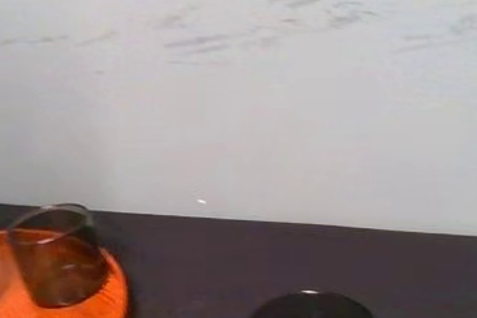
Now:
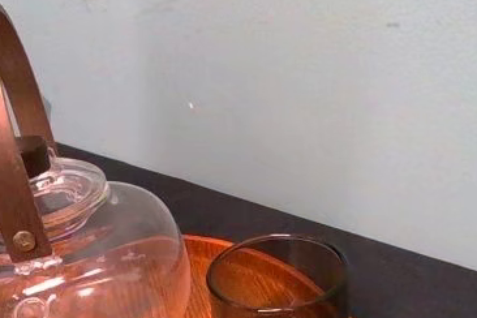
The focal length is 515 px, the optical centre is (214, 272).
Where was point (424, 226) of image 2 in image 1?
[153, 196]
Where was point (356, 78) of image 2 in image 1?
[87, 107]
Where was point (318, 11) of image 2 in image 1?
[53, 66]
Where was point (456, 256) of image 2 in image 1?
[176, 211]
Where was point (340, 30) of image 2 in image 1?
[70, 78]
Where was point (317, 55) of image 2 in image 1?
[59, 95]
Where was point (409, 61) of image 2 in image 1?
[115, 94]
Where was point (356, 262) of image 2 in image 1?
[114, 227]
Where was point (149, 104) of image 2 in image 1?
out of view
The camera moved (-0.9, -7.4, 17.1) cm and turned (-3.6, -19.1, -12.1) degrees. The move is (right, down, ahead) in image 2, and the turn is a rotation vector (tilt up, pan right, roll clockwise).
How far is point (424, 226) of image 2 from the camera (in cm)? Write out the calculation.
Match in image 1: (153, 196)
Lens distortion: small
Corrected for the turn = (153, 196) rotated by (3.6, 19.1, 12.1) degrees = (347, 168)
Disparity in x = 347 - 424 = -77 px
Pixels from centre = 347 - 214 = 133 px
Depth = (focal length * move right - pixels from centre * move ahead) / disparity = (515 * (-0.9) - 133 * 17.1) / (-77) = (-463.5 - 2274.3) / (-77) = -2737.8 / (-77) = 35.6 cm
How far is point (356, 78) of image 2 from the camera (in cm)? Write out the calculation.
Match in image 1: (87, 107)
Lens distortion: small
Corrected for the turn = (87, 107) rotated by (3.6, 19.1, 12.1) degrees = (300, 68)
Disparity in x = 300 - 356 = -56 px
Pixels from centre = 300 - 214 = 86 px
Depth = (focal length * move right - pixels from centre * move ahead) / disparity = (515 * (-0.9) - 86 * 17.1) / (-56) = (-463.5 - 1470.6) / (-56) = -1934.1 / (-56) = 34.5 cm
